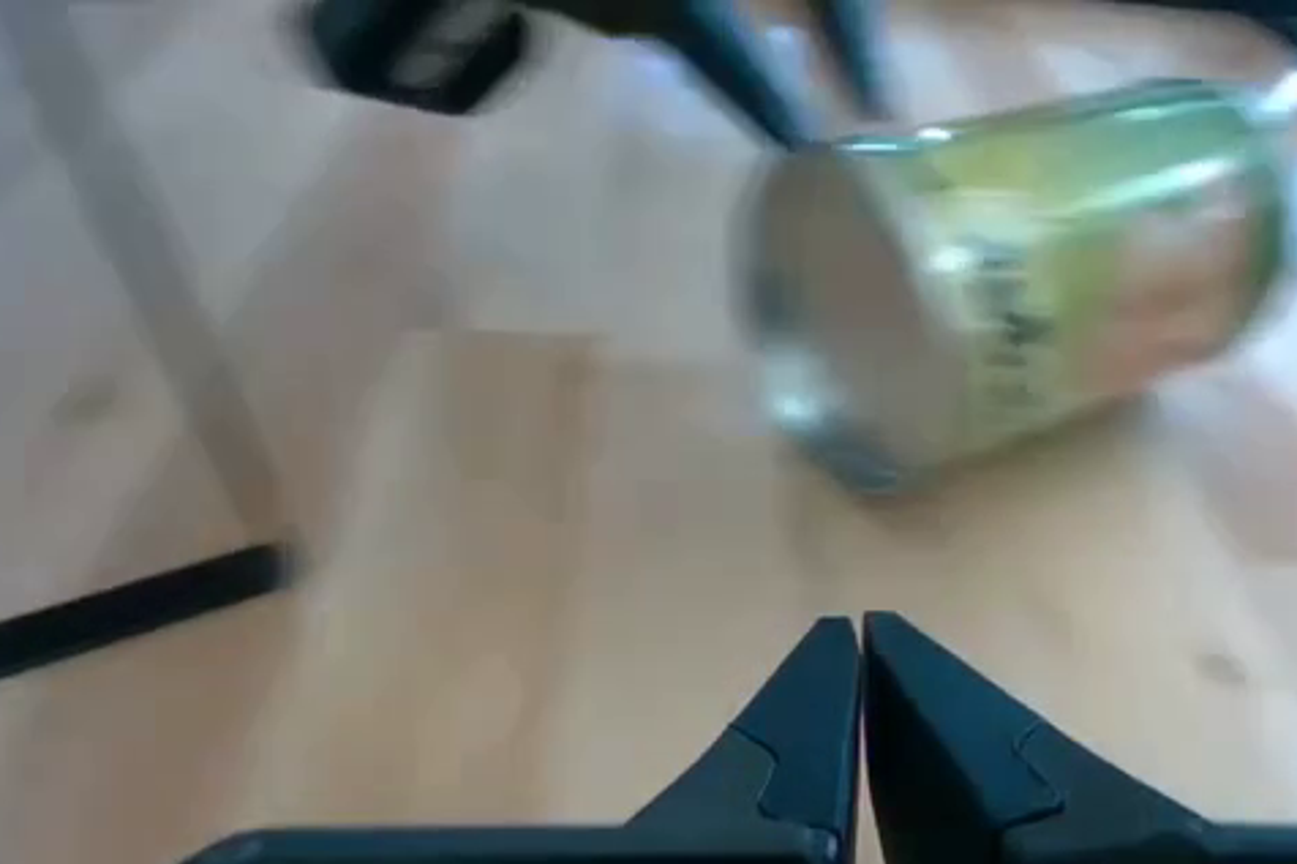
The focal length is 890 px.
the can measured length	4.4 inches.
object width the can	2.3 inches.
